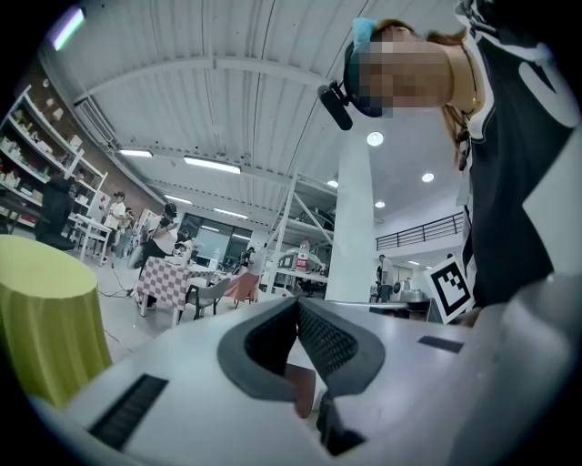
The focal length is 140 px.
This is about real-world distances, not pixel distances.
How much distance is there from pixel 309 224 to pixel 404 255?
6978 mm

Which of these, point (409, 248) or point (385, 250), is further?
point (385, 250)

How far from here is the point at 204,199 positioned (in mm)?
4140

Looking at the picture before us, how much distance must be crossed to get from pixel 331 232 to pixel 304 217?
304 mm

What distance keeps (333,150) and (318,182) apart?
3.654 feet

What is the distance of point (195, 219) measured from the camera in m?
4.990

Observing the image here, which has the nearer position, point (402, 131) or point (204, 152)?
point (204, 152)

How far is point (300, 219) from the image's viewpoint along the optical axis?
1.444m

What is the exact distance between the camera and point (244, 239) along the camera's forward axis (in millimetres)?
5210

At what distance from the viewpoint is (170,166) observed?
2825 millimetres

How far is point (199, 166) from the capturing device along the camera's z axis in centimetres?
281.8

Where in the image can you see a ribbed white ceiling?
(227,82)

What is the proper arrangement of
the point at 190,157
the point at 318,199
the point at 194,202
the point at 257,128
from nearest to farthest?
the point at 318,199, the point at 257,128, the point at 190,157, the point at 194,202

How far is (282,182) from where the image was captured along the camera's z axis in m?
2.771

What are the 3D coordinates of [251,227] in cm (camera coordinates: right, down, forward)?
(-156.7, -12.6, 516.8)

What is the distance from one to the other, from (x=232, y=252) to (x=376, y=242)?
25.305 feet

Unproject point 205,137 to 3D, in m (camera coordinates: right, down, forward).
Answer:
(-1.619, -1.719, 2.031)

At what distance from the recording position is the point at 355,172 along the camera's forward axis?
118.6 centimetres
